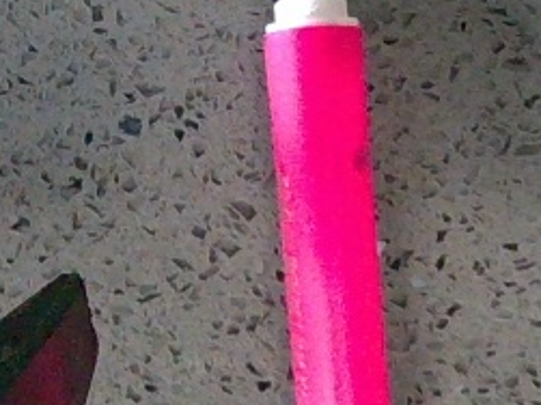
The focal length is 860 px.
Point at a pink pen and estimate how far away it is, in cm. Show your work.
Location: (317, 85)
Edges: (289, 309), (379, 302)
Apparent span = sqrt((379 - 289)^2 + (309 - 302)^2) = 90 px
Actual span: about 1.4 cm
Distance from the camera = focal length * actual span / apparent span = 860 * 1.4 / 90 = 13.4 cm
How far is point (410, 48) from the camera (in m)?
0.144
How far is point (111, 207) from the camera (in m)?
0.145
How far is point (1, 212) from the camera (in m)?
0.146
